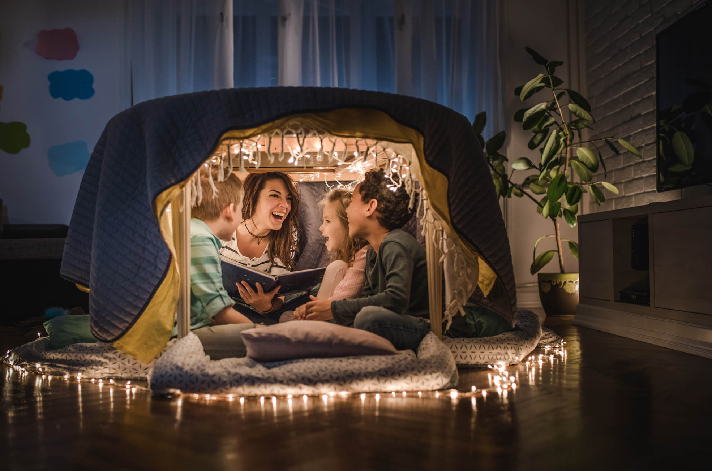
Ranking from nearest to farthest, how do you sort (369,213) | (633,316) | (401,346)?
(401,346), (369,213), (633,316)

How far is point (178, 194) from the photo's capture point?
1.42 m

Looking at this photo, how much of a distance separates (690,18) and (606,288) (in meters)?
1.28

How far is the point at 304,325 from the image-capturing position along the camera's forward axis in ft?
4.50

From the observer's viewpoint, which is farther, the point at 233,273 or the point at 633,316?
the point at 633,316

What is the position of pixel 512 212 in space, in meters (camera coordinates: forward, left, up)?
(3.46, -1.14, 0.17)

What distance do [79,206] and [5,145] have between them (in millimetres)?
2664

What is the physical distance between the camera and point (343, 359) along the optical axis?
1.33 m

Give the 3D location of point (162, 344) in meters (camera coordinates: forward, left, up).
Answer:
(1.40, 0.57, -0.32)

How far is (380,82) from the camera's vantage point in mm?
3529

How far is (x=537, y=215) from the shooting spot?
3.45 metres

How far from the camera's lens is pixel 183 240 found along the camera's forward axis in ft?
4.84

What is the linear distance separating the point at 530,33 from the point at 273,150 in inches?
105

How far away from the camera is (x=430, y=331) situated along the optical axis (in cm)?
156

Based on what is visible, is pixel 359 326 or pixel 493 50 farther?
pixel 493 50

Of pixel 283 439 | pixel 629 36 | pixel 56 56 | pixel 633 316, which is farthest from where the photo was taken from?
pixel 56 56

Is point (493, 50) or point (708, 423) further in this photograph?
point (493, 50)

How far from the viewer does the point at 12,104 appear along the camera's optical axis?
3.54 meters

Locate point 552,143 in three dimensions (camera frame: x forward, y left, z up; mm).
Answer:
(2711, -1119, 523)

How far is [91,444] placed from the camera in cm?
91

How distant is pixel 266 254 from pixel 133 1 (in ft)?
8.48

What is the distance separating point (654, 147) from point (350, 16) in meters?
2.19

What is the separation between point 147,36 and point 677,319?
358 cm
